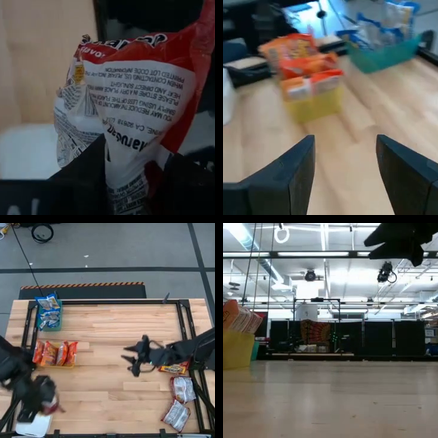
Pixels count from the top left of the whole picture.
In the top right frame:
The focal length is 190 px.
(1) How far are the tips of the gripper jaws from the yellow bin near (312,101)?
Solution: Around 28.8 cm to the yellow bin near (312,101).
